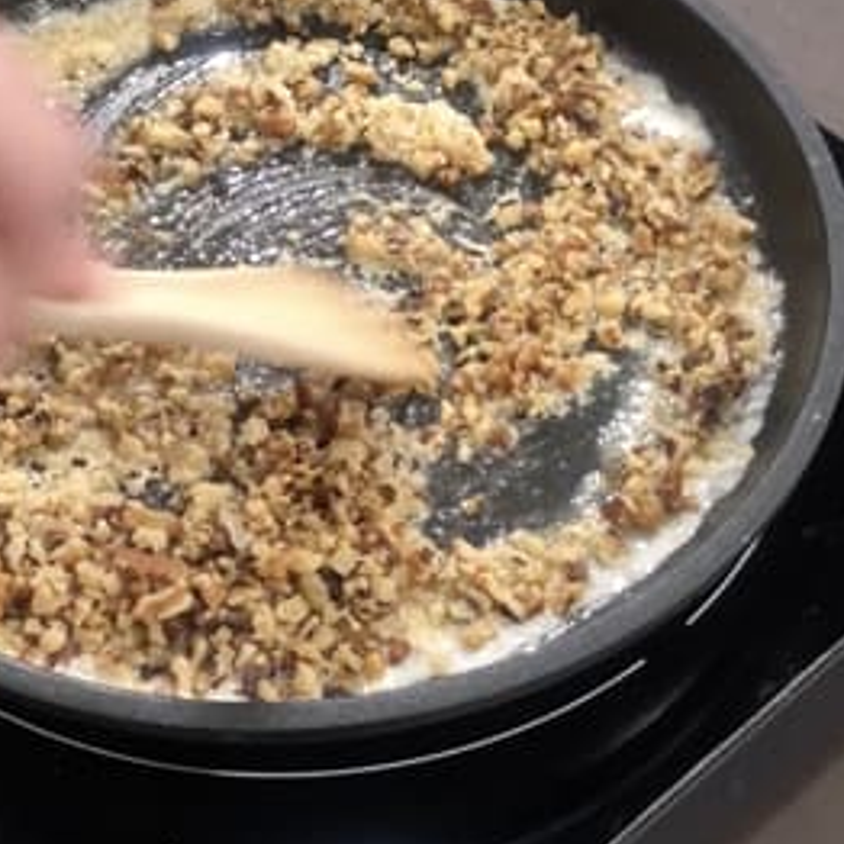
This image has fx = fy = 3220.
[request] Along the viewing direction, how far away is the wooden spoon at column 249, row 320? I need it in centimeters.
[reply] 77.4 cm
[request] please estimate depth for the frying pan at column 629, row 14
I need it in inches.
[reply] 36.1 in
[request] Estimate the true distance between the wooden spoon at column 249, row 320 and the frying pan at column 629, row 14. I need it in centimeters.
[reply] 19.7 cm
